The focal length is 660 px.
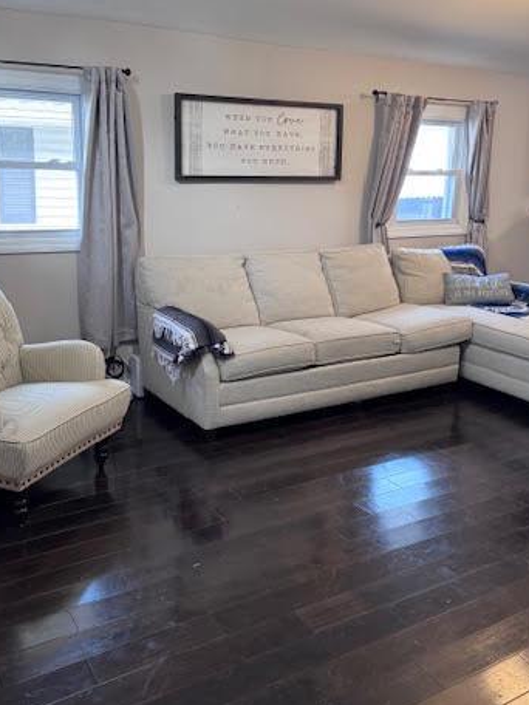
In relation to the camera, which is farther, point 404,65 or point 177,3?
point 404,65

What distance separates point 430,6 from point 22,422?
11.9 ft

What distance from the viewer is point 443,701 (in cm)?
185

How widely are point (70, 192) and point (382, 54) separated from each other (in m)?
2.58

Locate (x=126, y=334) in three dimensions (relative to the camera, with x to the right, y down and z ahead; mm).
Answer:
(-883, -116, 4165)

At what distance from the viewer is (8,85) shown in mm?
3589

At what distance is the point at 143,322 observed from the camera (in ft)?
13.2

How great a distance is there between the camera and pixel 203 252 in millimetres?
4424

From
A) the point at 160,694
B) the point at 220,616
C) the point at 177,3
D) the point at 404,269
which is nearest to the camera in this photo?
the point at 160,694

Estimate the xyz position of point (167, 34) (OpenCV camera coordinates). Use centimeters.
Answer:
(-60, -197, 395)

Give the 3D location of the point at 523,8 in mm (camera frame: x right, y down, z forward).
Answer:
(1783, -2370, 4427)

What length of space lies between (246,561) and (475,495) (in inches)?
46.0

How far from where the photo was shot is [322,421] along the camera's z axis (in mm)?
3897

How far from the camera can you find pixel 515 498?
3015mm

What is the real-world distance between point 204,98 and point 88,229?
1144 mm

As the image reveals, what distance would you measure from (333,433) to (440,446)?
0.58 metres

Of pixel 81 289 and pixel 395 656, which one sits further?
pixel 81 289

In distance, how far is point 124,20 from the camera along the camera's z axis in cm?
378

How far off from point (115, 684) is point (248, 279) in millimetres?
2788

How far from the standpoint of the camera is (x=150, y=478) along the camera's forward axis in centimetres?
312

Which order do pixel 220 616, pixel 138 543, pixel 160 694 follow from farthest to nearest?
pixel 138 543 → pixel 220 616 → pixel 160 694

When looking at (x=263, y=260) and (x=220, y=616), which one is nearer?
(x=220, y=616)

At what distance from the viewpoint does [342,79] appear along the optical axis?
469cm
